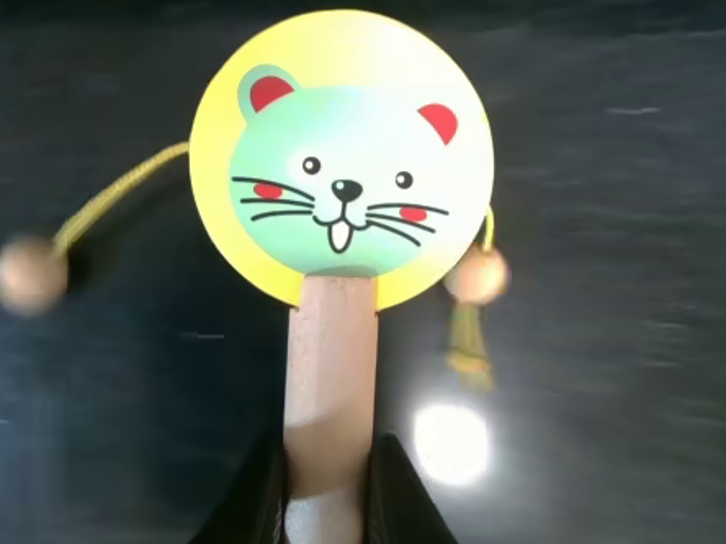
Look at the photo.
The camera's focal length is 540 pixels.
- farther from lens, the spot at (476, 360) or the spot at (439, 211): the spot at (476, 360)
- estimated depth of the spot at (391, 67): 9.0 cm
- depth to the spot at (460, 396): 11.6 cm
